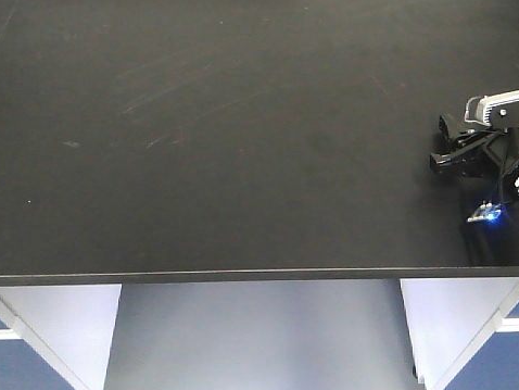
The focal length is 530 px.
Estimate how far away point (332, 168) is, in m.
0.641
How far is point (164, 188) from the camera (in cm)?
61.9
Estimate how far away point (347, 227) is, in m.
0.589
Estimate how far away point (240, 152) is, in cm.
65.5
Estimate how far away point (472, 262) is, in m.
0.565
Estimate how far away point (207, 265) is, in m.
0.561
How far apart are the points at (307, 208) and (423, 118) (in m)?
0.206
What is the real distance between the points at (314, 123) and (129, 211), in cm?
25.2
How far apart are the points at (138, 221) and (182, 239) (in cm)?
5.7
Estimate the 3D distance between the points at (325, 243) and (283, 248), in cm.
4.5
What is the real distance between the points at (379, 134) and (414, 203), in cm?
10.5
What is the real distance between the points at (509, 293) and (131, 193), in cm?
50.9
